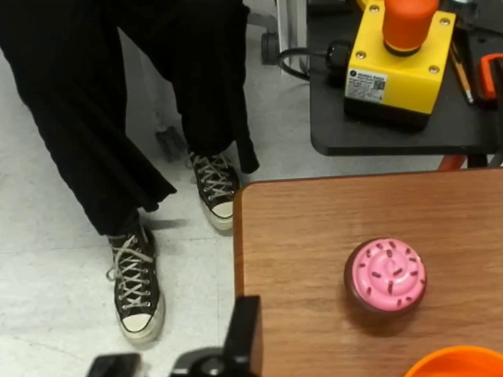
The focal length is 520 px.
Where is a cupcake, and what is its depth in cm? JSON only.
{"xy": [390, 277], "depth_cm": 30.0}
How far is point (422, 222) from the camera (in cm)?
36.4
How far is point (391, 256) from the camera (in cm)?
30.5
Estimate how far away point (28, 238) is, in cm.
115.6
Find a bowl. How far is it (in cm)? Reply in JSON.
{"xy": [447, 374], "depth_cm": 32.4}
